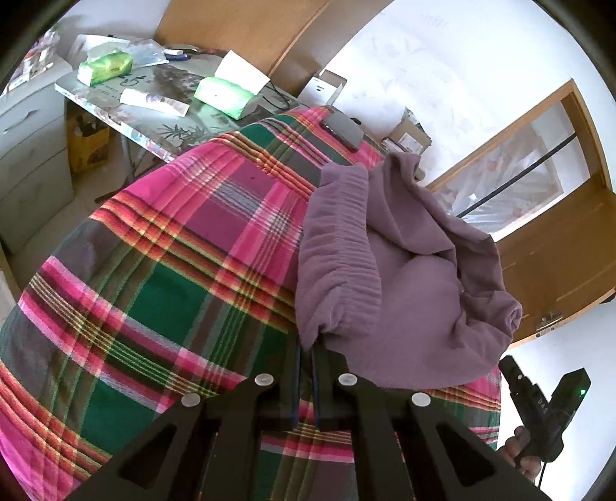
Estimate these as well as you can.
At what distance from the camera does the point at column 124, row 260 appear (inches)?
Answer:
4.3 inches
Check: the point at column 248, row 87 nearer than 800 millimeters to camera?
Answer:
Yes
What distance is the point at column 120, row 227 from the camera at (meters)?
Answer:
0.112 meters
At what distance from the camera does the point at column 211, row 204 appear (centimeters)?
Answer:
15.9 centimeters
